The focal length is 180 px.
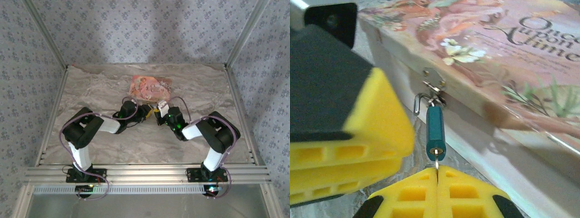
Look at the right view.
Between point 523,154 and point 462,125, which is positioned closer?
point 523,154

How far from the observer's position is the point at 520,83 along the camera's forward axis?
0.104 meters

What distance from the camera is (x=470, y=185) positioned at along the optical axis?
0.235 ft

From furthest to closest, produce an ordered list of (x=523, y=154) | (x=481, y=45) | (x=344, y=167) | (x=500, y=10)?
(x=500, y=10) → (x=481, y=45) → (x=523, y=154) → (x=344, y=167)

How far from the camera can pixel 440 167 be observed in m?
0.090

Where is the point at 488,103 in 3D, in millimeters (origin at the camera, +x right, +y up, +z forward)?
(29, 3, 96)

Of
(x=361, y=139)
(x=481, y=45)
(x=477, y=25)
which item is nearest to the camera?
(x=361, y=139)

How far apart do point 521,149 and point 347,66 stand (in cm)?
9.6

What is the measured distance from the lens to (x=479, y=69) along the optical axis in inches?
4.43

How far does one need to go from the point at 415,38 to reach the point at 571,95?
109 mm

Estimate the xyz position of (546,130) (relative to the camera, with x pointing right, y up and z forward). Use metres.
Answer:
(0.050, -0.009, 0.080)

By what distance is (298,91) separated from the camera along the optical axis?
51 millimetres

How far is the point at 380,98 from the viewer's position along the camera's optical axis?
2.69 inches

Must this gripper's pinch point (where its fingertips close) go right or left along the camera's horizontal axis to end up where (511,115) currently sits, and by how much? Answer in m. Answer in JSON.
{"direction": "right", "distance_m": 0.037}

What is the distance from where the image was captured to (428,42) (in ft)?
0.441

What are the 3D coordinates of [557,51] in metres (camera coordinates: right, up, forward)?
(0.085, 0.040, 0.121)

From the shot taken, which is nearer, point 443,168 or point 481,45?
point 443,168

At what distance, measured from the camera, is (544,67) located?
0.366 feet

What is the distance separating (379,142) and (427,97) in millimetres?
86

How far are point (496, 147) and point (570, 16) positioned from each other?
0.142 m

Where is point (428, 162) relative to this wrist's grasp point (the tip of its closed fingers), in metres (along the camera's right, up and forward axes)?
(-0.008, -0.013, 0.067)

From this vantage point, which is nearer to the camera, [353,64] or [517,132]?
[353,64]

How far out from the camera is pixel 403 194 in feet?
0.236

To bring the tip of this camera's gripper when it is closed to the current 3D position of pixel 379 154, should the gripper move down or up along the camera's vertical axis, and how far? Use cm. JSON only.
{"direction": "up", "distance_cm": 1.7}

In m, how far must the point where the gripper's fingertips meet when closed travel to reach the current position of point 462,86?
0.052

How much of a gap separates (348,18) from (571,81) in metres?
0.150

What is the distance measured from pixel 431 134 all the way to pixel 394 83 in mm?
117
